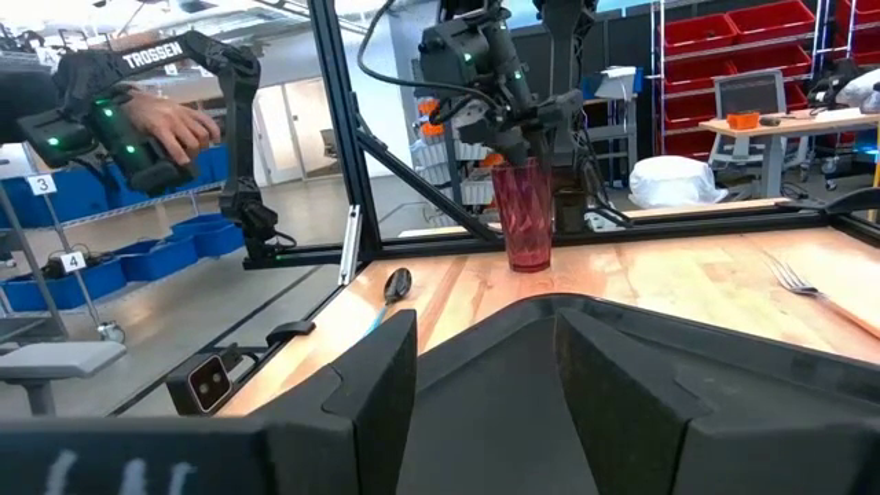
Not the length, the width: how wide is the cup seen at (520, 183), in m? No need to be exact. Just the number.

0.07

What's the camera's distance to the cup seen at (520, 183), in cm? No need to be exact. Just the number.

60

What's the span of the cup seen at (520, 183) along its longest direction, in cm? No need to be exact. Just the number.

16

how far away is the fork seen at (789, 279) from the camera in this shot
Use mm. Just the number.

503

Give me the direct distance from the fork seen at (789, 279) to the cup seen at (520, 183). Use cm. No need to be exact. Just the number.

33

